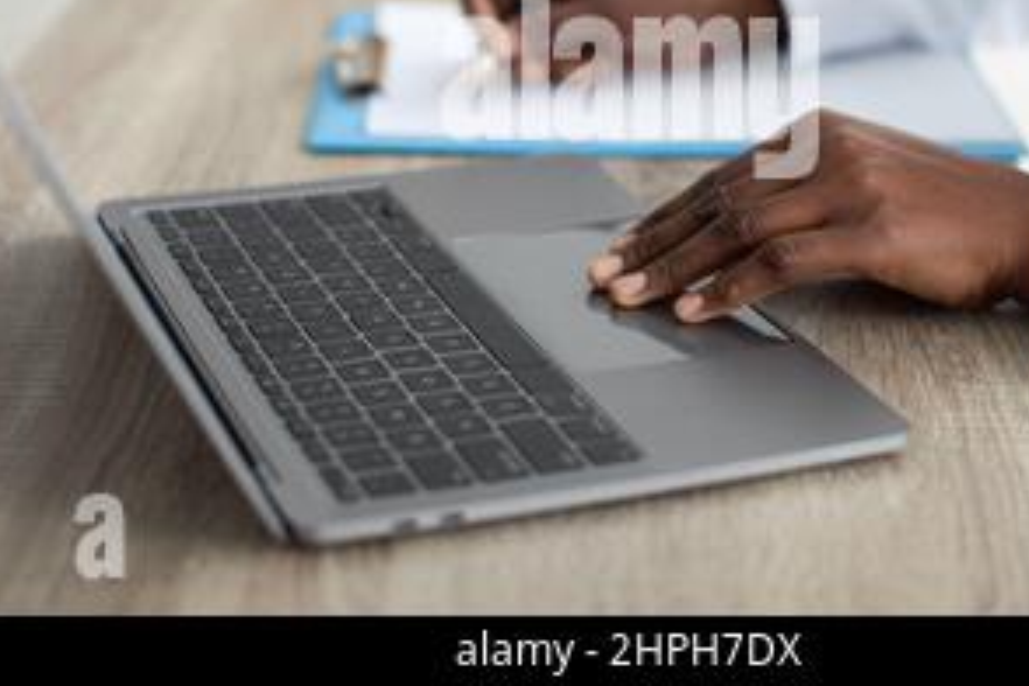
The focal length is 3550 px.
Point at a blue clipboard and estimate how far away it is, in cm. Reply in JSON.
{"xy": [355, 131], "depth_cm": 153.5}
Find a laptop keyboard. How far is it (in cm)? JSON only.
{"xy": [383, 348], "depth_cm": 128.3}
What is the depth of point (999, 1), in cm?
174.1
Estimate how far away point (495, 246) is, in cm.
138.1
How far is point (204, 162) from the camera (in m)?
1.50
